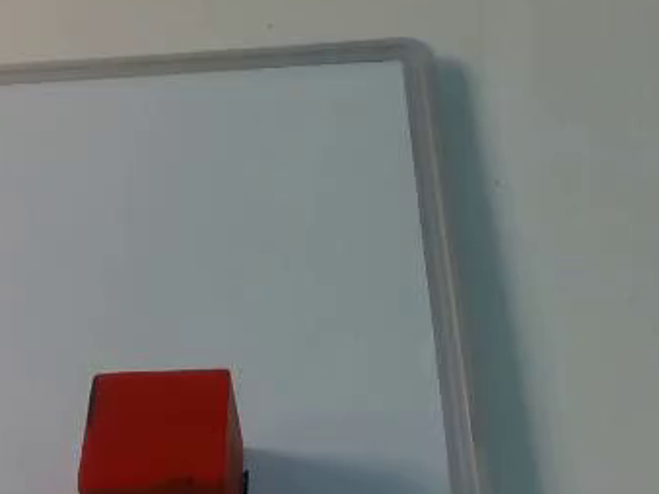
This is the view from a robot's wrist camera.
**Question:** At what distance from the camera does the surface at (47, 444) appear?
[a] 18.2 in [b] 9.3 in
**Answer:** a

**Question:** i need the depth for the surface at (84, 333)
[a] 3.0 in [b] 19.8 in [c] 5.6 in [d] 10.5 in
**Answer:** b

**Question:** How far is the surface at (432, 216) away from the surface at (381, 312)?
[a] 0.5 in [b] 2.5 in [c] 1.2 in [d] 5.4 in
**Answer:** b

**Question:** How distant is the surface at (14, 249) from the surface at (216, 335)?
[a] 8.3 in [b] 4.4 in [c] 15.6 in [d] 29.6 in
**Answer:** b

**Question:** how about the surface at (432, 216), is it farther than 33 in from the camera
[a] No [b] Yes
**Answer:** a

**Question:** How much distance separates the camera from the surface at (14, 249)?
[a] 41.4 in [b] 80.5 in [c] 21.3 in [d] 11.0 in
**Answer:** c

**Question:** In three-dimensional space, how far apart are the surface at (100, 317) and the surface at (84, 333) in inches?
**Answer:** 0.4 in

